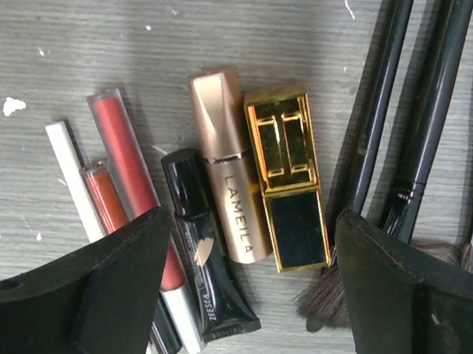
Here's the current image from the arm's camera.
Suppose the gold-and-black lipstick at (289, 173) gets packed so it sits right over the black tube at (204, 242). In the photo, does the gold-and-black lipstick at (289, 173) move left or right? -> Left.
Copying the photo's arrangement of the black tube at (204, 242) and the gold-and-black lipstick at (289, 173) onto a shelf, which side would the gold-and-black lipstick at (289, 173) occupy, left or right? -> Right.
In image coordinates where y increases downward, which object has the bigger y value: the gold tube at (227, 157) or the black tube at (204, 242)? -> The black tube.
